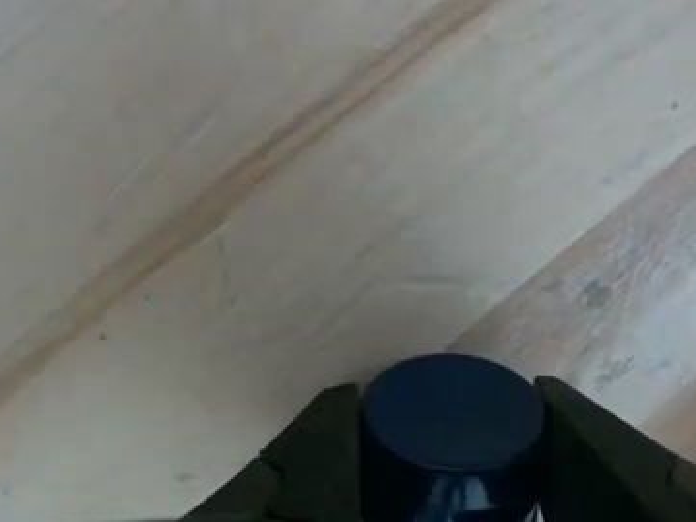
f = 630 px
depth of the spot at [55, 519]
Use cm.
9.4 cm.

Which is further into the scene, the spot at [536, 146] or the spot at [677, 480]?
The spot at [536, 146].

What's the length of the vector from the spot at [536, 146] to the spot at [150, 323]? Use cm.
6.0 cm.

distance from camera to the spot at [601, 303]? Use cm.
10.2 cm.

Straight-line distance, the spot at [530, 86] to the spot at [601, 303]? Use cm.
3.9 cm.

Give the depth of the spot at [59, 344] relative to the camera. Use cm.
8.6 cm.

